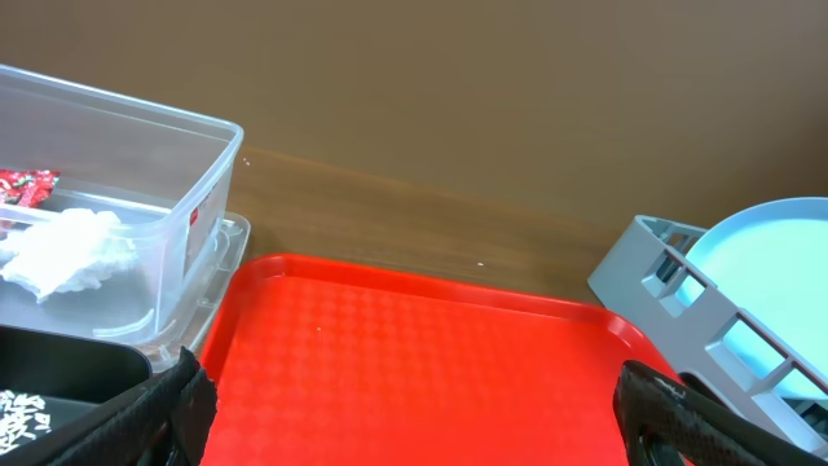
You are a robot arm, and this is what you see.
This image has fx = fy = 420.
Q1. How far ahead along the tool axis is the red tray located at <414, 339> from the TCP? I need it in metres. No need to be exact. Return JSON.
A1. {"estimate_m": 0.21}

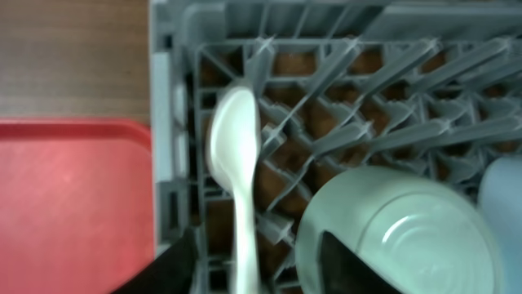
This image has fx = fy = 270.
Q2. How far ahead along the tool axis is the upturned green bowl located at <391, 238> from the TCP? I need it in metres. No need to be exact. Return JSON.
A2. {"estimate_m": 0.04}

